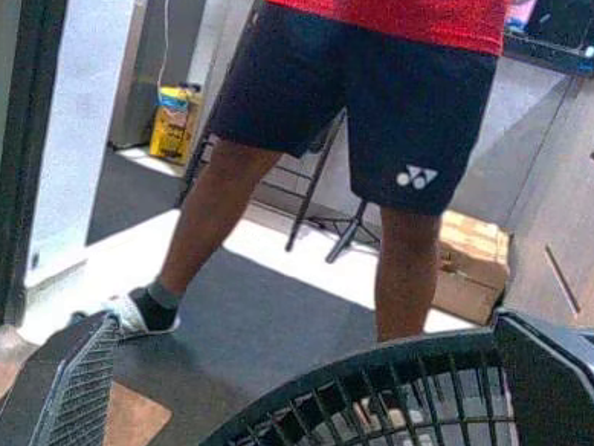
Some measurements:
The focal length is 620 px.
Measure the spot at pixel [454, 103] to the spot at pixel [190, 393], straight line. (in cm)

Around 66.7 centimetres.

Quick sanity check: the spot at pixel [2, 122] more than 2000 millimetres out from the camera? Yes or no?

No

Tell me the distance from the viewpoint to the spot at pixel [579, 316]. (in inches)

Estimated at 47.1 inches.

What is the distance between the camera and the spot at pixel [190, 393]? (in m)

About 1.104 metres.

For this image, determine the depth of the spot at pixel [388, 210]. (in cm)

Looks like 105.1 centimetres.

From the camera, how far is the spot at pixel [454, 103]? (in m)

Roughly 0.950 metres from the viewpoint.

